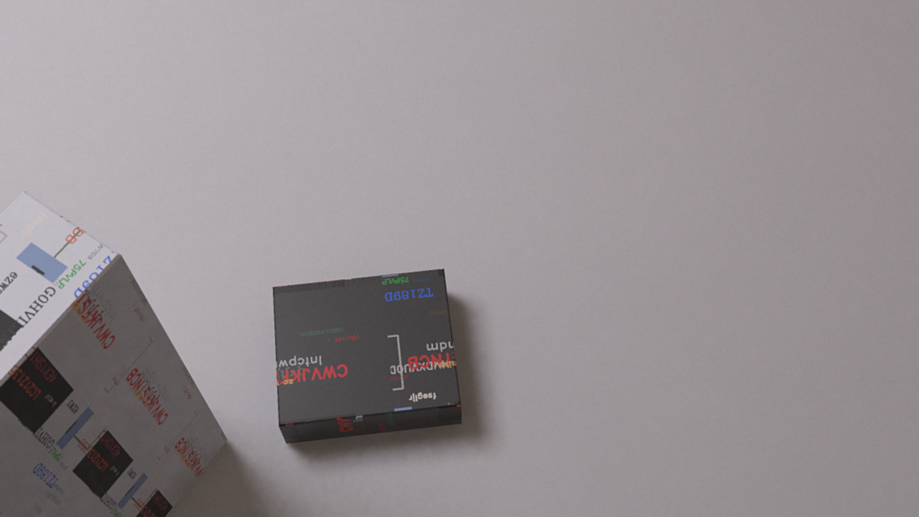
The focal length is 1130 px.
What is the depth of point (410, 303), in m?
0.496
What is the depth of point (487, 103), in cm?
57.5
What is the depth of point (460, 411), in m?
0.480
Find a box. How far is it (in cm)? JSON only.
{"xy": [365, 356], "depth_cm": 48.4}
